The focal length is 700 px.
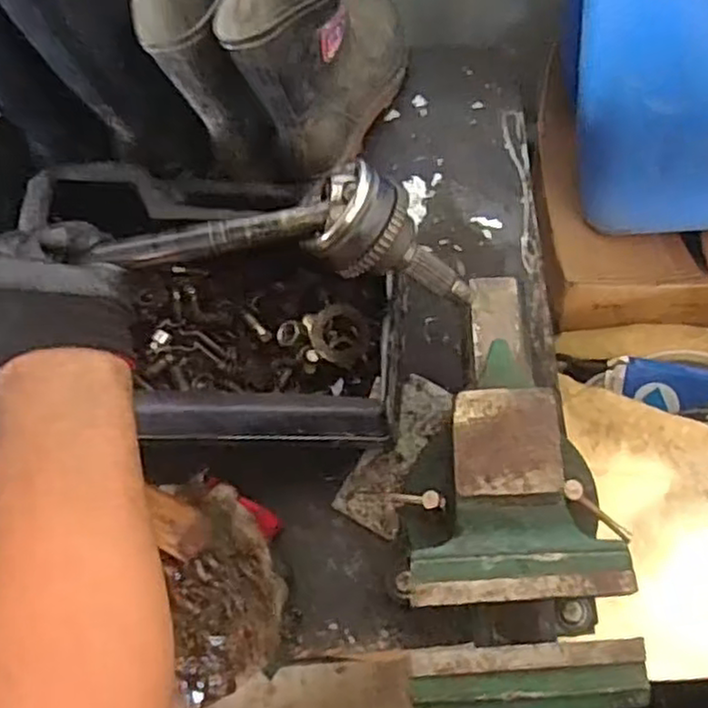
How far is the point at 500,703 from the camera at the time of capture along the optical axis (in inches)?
14.89

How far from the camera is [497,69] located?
766 millimetres

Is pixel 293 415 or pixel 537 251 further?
pixel 537 251

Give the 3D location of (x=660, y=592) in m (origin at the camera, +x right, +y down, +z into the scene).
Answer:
(0.346, 0.267, 0.747)

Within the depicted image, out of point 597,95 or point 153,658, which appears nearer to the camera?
point 153,658

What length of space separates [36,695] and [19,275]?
0.706 ft

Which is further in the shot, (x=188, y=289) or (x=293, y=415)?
(x=188, y=289)

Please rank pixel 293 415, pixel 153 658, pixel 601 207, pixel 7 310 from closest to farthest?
pixel 153 658, pixel 7 310, pixel 293 415, pixel 601 207

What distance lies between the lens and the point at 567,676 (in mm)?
376

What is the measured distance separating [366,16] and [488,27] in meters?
0.360

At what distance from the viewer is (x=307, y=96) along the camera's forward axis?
627mm

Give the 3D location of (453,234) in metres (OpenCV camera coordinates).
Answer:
(0.103, -0.120, 0.689)

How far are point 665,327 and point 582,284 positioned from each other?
0.121m

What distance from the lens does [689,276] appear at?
0.776 m

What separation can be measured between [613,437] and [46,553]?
1.766 feet

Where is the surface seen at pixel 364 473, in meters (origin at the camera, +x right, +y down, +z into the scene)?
(0.015, 0.100, 0.607)

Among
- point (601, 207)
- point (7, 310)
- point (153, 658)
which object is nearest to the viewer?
point (153, 658)

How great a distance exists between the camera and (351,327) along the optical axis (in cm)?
62.9

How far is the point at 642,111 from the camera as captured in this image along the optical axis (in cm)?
64.1

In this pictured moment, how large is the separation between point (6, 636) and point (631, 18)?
617 millimetres

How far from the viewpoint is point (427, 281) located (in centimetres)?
50.7

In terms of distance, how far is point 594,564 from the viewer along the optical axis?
395 millimetres

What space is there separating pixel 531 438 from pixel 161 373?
0.332 m
